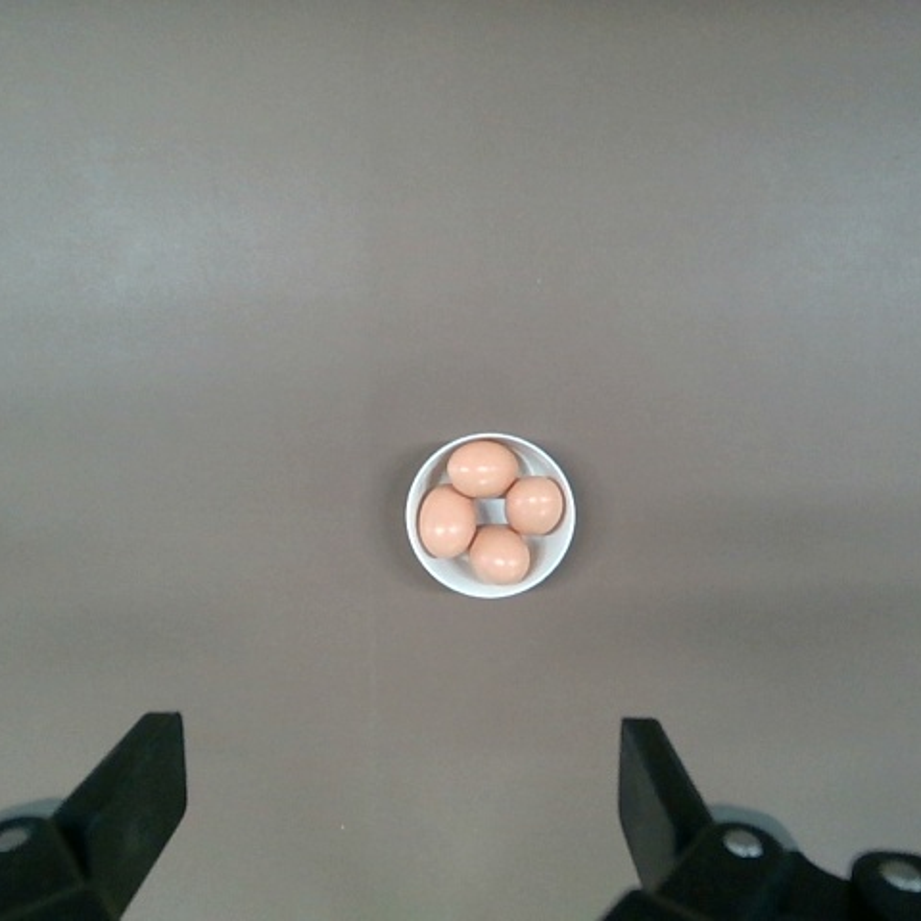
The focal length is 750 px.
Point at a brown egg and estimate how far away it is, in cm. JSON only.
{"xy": [480, 465], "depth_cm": 51.8}
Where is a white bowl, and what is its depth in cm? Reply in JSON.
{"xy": [549, 547], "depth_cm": 53.9}
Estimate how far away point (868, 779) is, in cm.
59.7
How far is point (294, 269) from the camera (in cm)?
54.6
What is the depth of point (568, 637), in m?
0.58
